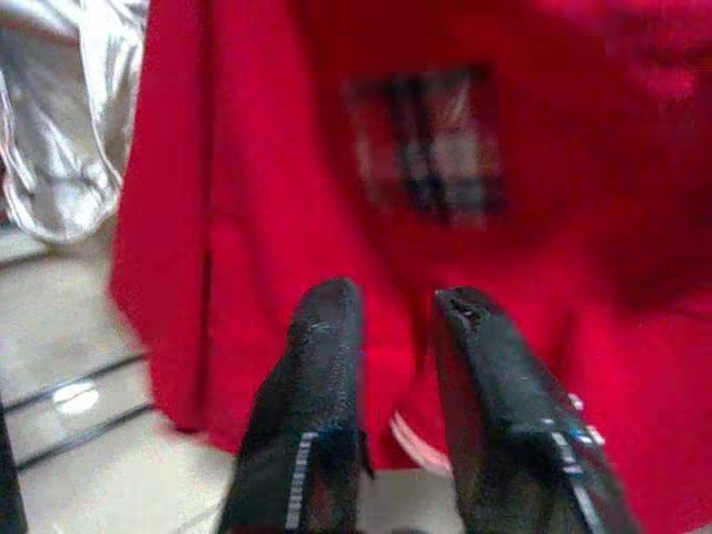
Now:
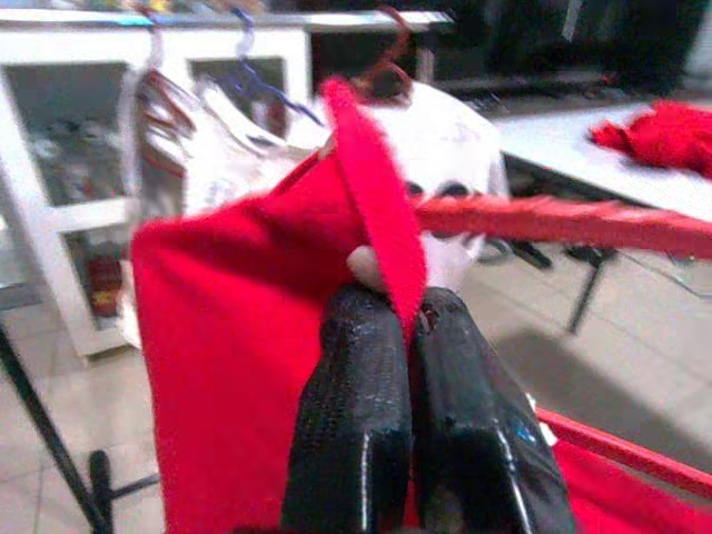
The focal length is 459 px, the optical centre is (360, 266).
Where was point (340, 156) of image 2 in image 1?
moved
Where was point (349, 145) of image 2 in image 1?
moved
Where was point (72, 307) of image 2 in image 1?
out of view
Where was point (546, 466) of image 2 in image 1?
on the gripper
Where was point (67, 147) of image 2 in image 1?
out of view
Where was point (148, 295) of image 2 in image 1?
moved
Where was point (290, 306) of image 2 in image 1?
moved
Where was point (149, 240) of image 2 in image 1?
moved
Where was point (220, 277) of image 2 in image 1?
moved
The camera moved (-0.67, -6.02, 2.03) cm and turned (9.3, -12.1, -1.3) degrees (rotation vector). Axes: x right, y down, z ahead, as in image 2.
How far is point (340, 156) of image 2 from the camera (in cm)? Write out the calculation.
Same point in image 1: it moved, so can't triangulate
Depth ≈ 7.7 cm
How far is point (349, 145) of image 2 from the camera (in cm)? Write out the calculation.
Same point in image 1: it moved, so can't triangulate
Depth ≈ 7.6 cm
